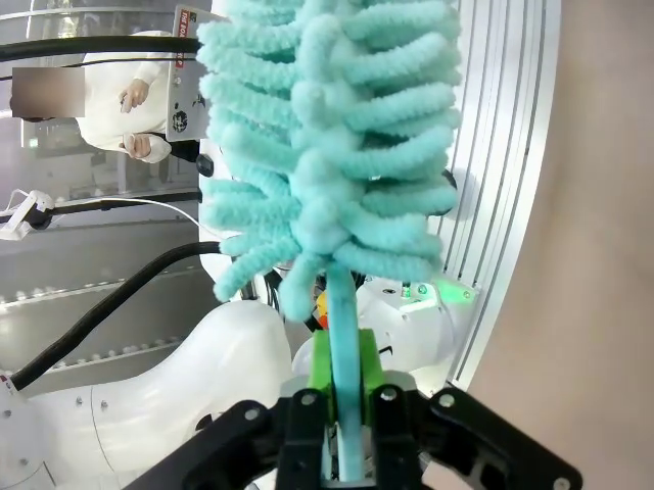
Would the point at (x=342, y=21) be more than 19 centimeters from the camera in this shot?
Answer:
no
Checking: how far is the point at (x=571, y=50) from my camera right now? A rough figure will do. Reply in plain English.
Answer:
It's about 25 centimeters away.
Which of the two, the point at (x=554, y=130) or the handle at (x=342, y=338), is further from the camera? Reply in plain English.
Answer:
The point at (x=554, y=130) is further away.
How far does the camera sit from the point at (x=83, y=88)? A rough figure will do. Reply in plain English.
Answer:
Its depth is about 99 centimeters.
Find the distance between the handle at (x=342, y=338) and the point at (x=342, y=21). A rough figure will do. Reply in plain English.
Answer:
Roughly 9 centimeters in a straight line.
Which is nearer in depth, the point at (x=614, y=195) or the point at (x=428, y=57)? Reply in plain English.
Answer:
The point at (x=428, y=57) is closer to the camera.
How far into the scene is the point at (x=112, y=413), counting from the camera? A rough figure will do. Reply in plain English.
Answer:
Estimated at 33 centimeters.
